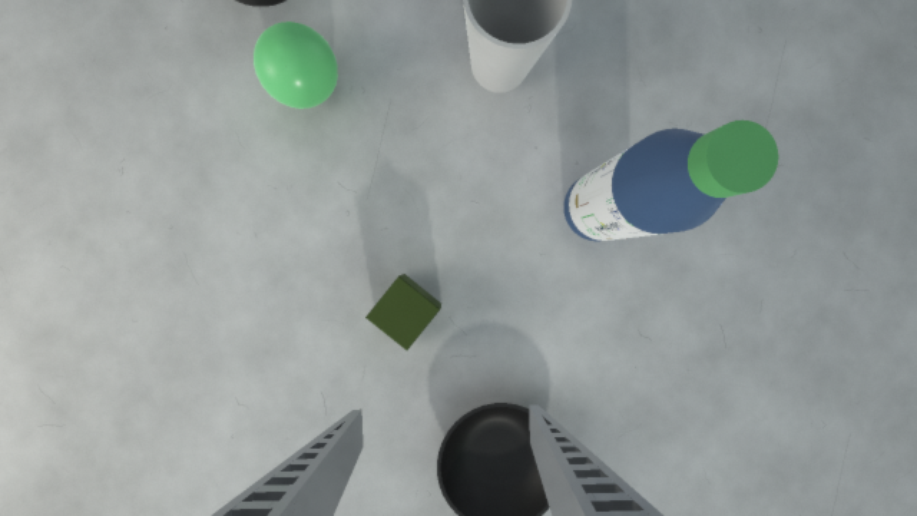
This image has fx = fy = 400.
Query: What's the offset between my fingertips and the block at (404, 311), per axis of my own frame? Tell me briefly.
Result: You'd move 3.4 cm to the left, 3.1 cm up and 11.1 cm forward.
Query: Fingertips to the bottle at (671, 181): how far? Tell me briefly.
Result: I estimate 15.2 cm.
Query: Am I to the right of the ball at (295, 65), meaning I should slide left?
Result: Yep
